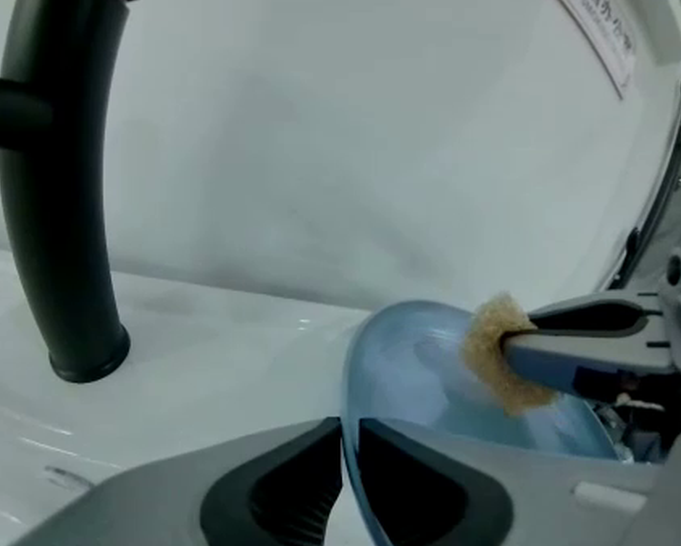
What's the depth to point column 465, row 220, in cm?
Approximately 21.6 cm.
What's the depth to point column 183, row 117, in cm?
Approximately 13.2 cm.
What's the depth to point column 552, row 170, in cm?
Approximately 20.4 cm.
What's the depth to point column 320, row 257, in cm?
Approximately 20.4 cm.
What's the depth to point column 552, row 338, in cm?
Approximately 10.9 cm.
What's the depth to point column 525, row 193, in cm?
Approximately 21.3 cm.
